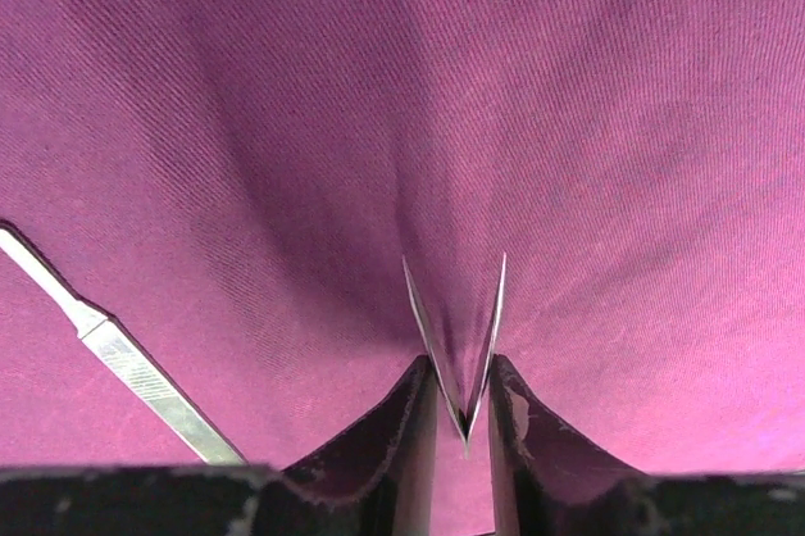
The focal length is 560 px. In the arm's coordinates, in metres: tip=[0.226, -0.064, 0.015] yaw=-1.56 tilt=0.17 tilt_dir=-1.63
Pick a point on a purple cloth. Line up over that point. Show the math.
Purple cloth: at (717, 150)
Going straight down, the gripper lands at: (456, 345)
Offset right in the image ≈ 0.055 m
Offset up in the image ≈ 0.058 m
Image right, in the arm's axes = (cos(yaw), sin(yaw)) = (cos(-1.56), sin(-1.56)) = (0.011, -1.000)
Image up, in the arm's axes = (-sin(yaw), cos(yaw)) = (1.000, 0.011)
Move = offset right × image right + offset up × image up = 0.055 × (0.011, -1.000) + 0.058 × (1.000, 0.011) = (0.059, -0.054) m
Goal = tip + move = (0.226, -0.064) + (0.059, -0.054) = (0.285, -0.118) m
Length of the move = √(0.059² + (-0.054)²) = 0.080 m
Already lined up (within 0.02 m)? 0.080 ≥ 0.02, so no
